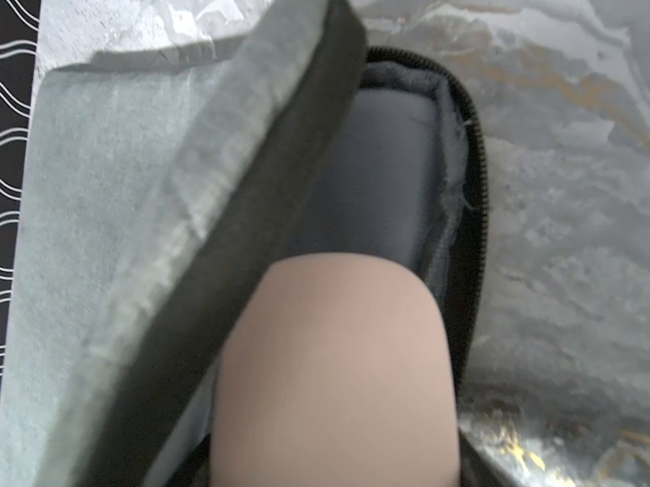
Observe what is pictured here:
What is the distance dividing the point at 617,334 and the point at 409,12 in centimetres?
12.2

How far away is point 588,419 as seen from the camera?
0.096 meters

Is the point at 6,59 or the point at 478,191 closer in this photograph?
the point at 478,191

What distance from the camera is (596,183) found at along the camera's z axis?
9.9 centimetres

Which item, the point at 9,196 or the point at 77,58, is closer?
the point at 77,58

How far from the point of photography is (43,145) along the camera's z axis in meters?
0.257

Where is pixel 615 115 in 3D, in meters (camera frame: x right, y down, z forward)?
(0.082, -0.034, 0.098)

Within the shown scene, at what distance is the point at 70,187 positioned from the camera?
22.3 cm

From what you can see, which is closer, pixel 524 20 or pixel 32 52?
pixel 524 20

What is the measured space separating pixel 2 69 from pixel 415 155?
0.428 metres

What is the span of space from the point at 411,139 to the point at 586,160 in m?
0.053

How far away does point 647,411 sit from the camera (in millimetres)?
90

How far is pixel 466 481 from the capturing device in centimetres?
7.7

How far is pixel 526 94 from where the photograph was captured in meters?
0.111

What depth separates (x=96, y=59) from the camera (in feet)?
0.859

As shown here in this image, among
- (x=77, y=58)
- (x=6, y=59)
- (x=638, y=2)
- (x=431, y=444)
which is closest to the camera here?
(x=431, y=444)

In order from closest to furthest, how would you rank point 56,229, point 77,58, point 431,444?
point 431,444
point 56,229
point 77,58

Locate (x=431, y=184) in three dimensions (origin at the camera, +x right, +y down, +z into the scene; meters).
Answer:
(0.036, -0.019, 0.120)

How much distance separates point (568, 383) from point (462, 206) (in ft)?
0.192

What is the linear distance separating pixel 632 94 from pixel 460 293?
7.0 cm

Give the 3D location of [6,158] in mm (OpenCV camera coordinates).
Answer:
(-317, -78, 372)

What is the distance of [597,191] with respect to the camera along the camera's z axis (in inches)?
3.89
